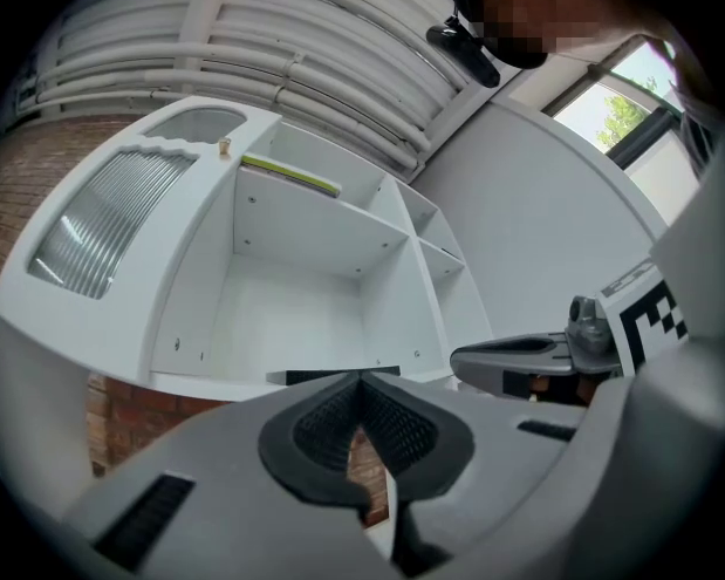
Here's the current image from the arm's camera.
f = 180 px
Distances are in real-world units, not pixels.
**Measure the straight-line distance from the spot at pixel (241, 287) to the spot at pixel (422, 286). Tell me briefly.**
Roughly 41 cm in a straight line.

**Tell me which of the spot at pixel (445, 200) and the spot at pixel (497, 349) sits nearer to the lens. Tell me briefly.**
It looks like the spot at pixel (497, 349) is nearer.

**Given the spot at pixel (296, 331) and the spot at pixel (503, 188), return the one closer to the camera. Tell me briefly.**
That's the spot at pixel (296, 331).

**What depth would a depth sensor at the camera report for the spot at pixel (241, 287)? Tell me briefly.**
It's about 37 cm away.

**In terms of distance to the camera, which is greater: the spot at pixel (422, 286) or the spot at pixel (361, 387)? Tell me briefly.**
The spot at pixel (422, 286).

